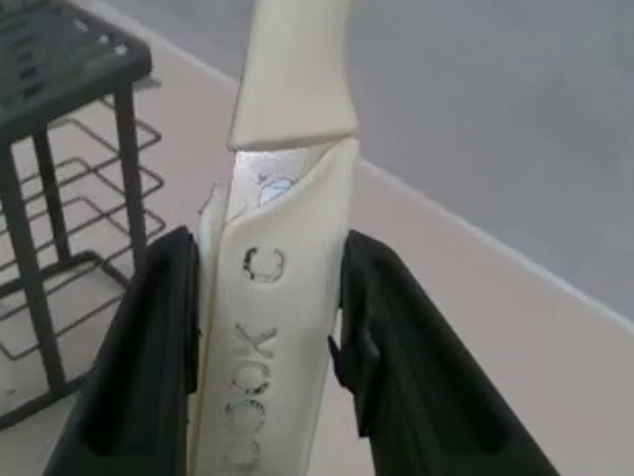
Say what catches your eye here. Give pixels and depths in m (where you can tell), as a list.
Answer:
- knife (280,341): 0.113 m
- wire rack (23,208)

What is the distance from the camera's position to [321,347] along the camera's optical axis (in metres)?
0.12

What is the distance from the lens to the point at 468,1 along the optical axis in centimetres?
59.2

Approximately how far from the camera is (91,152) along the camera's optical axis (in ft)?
2.09

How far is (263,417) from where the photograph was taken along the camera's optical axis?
115 mm

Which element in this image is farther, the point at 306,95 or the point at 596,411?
the point at 596,411

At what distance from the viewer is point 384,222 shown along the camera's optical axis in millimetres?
619

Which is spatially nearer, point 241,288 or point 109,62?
point 241,288

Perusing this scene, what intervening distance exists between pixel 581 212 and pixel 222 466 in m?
0.53

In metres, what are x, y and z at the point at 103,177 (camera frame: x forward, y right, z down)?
(0.603, -0.197, -0.056)

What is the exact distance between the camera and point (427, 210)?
64.5 cm

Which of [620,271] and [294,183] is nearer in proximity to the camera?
[294,183]

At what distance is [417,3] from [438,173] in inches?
6.08

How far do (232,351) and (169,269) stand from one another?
19 millimetres

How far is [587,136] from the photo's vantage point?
0.56 meters

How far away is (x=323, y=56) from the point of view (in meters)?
0.11

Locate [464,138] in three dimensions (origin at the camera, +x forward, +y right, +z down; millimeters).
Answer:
(642, 131, -90)
